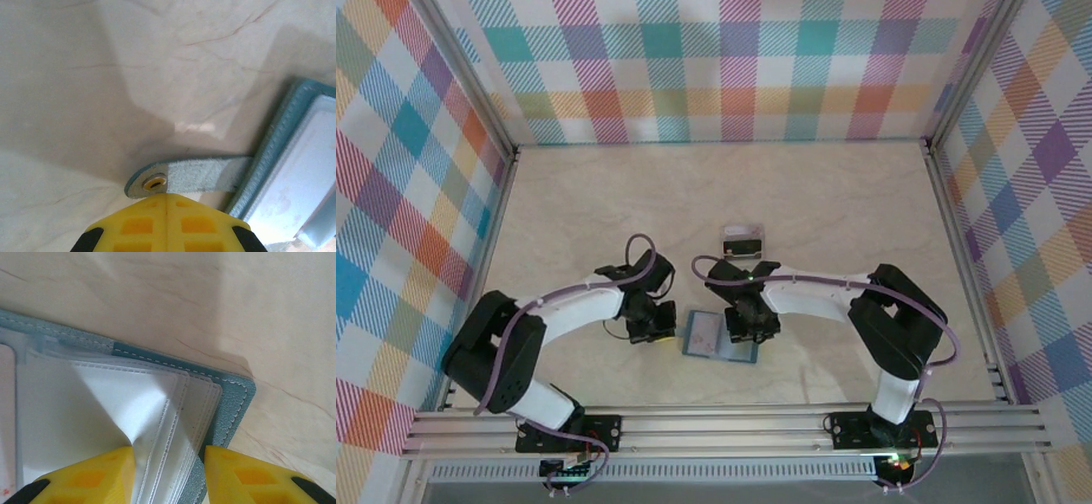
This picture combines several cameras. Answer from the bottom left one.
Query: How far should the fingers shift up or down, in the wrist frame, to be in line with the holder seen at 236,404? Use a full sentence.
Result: To bring the jaws onto the holder seen at 236,404 vertically in the wrist view, the gripper should travel 1 inch up.
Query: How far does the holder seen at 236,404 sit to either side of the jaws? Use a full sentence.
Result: The arm's lateral step to align the jaws with the holder seen at 236,404 is 1 inch right.
